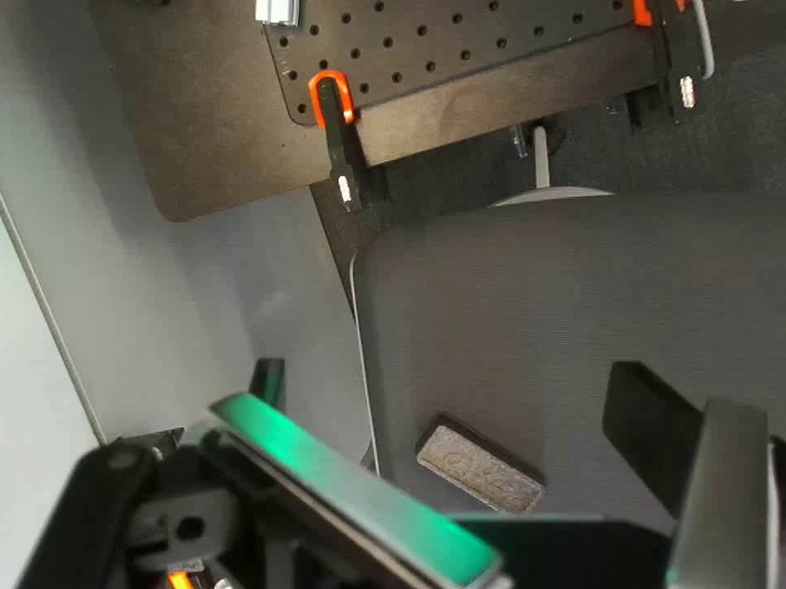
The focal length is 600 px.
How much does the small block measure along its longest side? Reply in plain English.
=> 133 millimetres.
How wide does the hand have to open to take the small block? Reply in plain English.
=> 59 millimetres, roughly.
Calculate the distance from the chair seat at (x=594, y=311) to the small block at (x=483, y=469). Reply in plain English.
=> 193 millimetres
